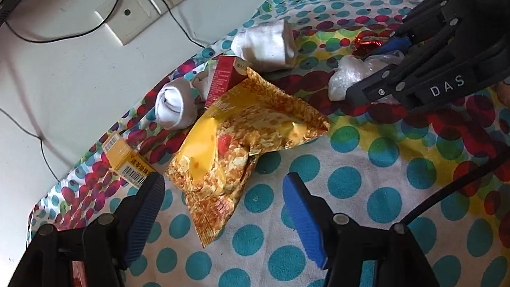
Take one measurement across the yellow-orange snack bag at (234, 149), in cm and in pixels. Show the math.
Real span: about 12.8 cm
Opposite edges: (185, 197), (291, 95)
Span in pixels = sqrt((291 - 185)^2 + (197 - 95)^2) = 147 px
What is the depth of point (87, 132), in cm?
36.1
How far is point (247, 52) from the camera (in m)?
0.252
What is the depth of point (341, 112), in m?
0.171
